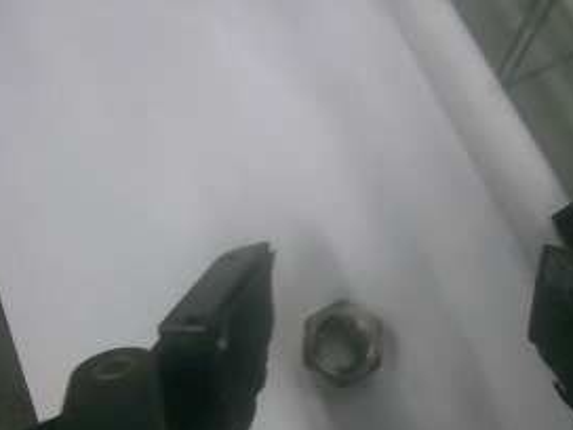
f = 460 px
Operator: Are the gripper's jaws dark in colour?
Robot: Yes, they are.
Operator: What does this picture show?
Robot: A metal hex nut rests on a plain white surface between the dark jaws of a gripper.
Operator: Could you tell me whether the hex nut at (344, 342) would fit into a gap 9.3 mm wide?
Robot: No
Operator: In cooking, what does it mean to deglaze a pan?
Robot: It means adding liquid to a hot pan to loosen and dissolve the browned bits stuck to the bottom.
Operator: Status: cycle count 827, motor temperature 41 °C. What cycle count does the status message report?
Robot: The reported cycle count is 827.
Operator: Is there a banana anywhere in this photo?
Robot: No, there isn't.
